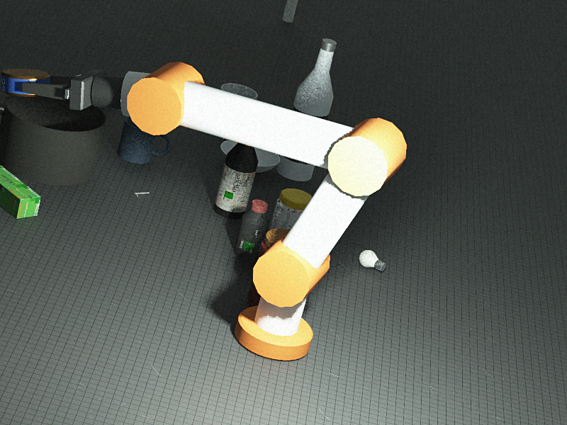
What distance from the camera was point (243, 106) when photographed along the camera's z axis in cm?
286.2

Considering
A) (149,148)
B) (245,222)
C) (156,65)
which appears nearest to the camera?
(245,222)

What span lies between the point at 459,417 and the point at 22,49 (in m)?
1.524

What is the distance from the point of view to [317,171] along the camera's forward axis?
3714 mm

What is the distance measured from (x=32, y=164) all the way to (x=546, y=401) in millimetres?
1062

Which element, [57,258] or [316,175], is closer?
[57,258]

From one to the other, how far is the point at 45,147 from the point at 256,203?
421 mm

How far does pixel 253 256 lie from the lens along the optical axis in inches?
127.93

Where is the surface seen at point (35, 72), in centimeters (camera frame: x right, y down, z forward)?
(-42.5, -24.0, 299.4)

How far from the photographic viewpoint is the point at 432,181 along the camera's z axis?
381.7cm

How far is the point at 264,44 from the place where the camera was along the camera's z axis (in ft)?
14.299

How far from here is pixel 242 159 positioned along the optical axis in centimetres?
334.4

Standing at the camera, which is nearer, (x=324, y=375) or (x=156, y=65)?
(x=324, y=375)

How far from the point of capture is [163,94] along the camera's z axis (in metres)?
2.884

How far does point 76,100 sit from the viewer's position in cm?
291.0

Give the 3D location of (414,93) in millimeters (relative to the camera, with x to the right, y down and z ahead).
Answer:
(323, -295, 4307)

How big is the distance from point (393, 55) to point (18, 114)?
137.2cm
